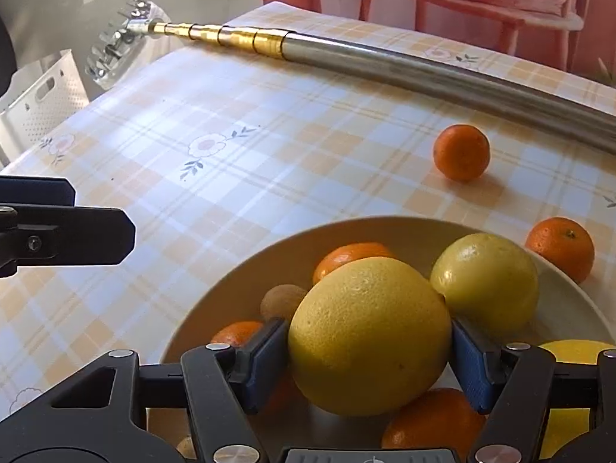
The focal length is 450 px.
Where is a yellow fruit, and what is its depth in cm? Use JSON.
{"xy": [370, 333], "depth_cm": 11.8}
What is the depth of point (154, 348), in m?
0.20
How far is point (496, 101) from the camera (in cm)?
32.5
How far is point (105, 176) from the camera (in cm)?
30.4
